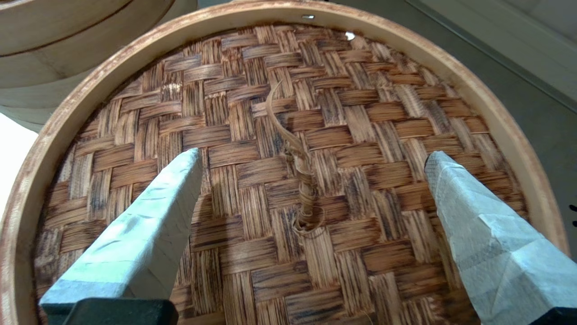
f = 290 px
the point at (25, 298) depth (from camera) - 12.9 cm
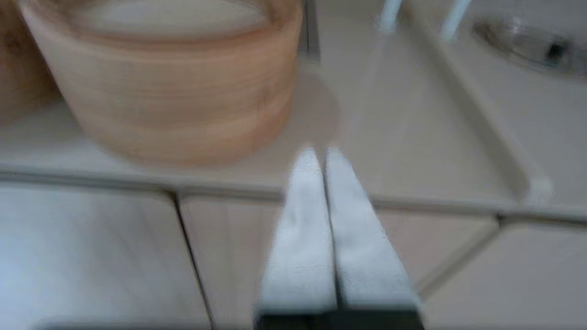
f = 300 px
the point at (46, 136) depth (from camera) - 32.5 cm
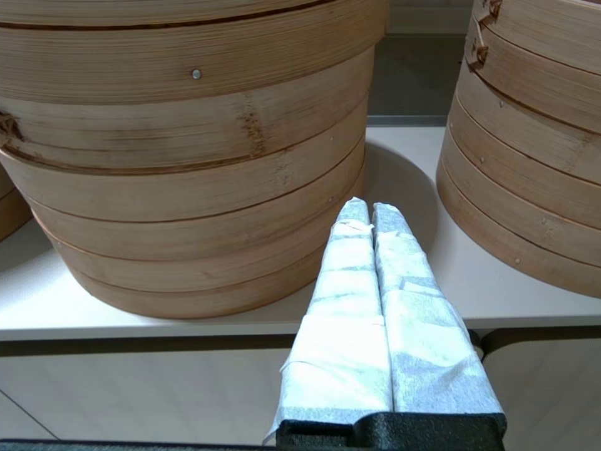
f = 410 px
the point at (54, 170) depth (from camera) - 23.3 cm
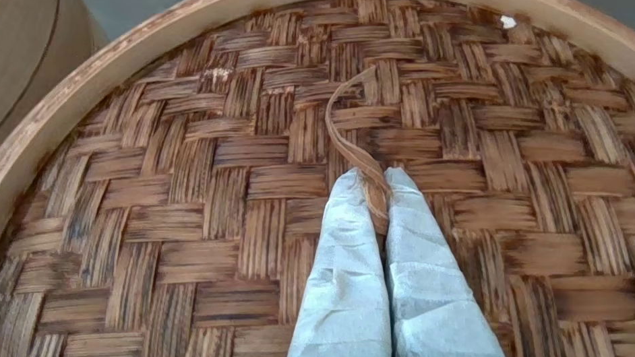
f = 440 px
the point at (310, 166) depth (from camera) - 14.6 cm
